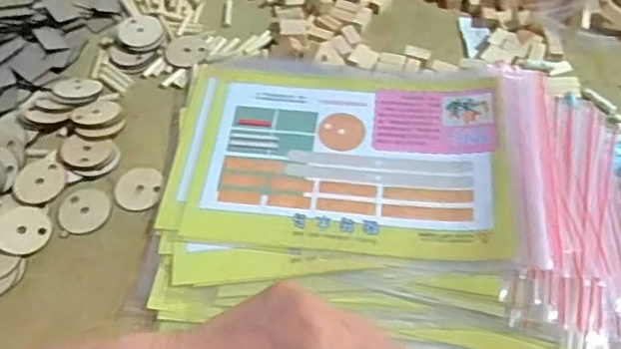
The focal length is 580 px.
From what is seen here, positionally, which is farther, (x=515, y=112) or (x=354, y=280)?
(x=515, y=112)

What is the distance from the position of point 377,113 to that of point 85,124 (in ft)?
0.710

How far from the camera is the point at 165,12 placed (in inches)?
19.63

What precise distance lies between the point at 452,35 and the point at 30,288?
36.9cm

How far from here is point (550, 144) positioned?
38.9 centimetres

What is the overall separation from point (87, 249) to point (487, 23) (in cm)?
36.2

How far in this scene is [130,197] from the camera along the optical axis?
1.332 feet

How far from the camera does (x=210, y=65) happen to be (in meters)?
0.460

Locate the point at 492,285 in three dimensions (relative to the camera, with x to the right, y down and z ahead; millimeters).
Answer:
(110, 67, 351)

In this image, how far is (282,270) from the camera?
0.369 m

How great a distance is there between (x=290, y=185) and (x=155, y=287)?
0.110m

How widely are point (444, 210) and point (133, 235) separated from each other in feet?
0.684

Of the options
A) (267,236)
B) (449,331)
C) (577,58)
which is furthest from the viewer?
(577,58)

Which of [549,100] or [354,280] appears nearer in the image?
[354,280]

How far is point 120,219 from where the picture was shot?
1.309ft

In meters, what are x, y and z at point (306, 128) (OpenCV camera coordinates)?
(-0.003, -0.034, 0.424)

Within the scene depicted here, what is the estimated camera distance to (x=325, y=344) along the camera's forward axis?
248mm

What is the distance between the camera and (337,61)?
0.460 m

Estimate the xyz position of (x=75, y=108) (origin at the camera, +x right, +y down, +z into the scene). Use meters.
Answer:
(-0.178, -0.050, 0.440)

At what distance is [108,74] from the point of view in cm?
46.5

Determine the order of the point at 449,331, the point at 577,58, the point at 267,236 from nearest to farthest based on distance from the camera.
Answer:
the point at 449,331 < the point at 267,236 < the point at 577,58

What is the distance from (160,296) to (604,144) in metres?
0.310

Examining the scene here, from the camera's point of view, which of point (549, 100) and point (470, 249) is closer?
point (470, 249)
